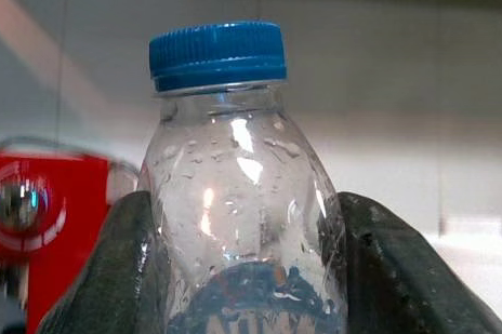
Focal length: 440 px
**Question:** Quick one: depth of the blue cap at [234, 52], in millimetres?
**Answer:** 78

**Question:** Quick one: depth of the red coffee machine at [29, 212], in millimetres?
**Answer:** 390

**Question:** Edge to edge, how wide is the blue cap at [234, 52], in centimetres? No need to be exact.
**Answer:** 1

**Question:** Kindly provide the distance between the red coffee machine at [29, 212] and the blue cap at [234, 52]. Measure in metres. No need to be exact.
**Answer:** 0.36

